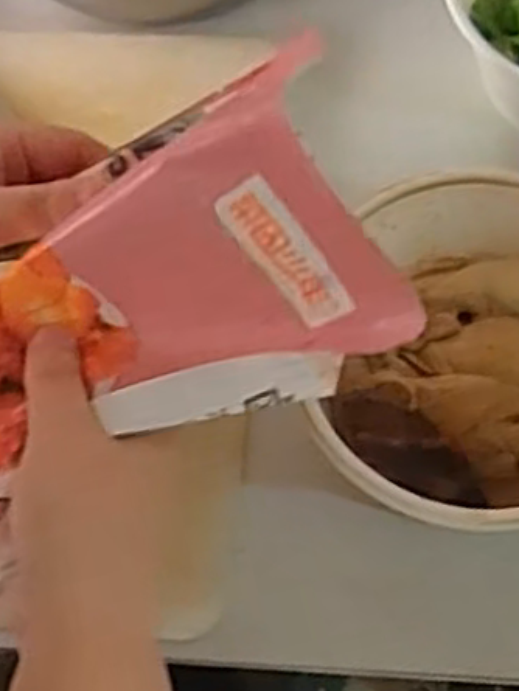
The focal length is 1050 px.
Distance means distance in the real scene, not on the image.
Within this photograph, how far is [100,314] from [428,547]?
0.213 meters

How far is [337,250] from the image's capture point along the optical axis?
35.2cm

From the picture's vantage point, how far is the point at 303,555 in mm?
508

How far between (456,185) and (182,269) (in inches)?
7.17

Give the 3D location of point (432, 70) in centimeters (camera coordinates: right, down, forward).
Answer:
(10.0, -15.7, 60.0)

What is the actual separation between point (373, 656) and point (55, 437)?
20.9cm

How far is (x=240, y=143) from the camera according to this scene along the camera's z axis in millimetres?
338

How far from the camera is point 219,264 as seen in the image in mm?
366

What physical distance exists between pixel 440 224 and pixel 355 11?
0.173m

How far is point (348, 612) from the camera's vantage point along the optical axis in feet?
1.631

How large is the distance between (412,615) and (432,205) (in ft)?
0.650

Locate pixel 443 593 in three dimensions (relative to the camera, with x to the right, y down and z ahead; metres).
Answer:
(0.089, 0.120, 0.499)

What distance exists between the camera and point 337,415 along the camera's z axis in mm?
483

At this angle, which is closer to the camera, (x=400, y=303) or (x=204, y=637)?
(x=400, y=303)

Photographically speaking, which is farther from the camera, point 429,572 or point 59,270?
point 429,572

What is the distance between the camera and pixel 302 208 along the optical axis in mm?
349

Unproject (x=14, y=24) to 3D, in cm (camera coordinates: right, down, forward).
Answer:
(-13.9, -18.4, 62.2)

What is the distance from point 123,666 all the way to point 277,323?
12.6cm

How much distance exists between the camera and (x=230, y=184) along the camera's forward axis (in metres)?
0.348

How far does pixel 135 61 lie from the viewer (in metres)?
0.613
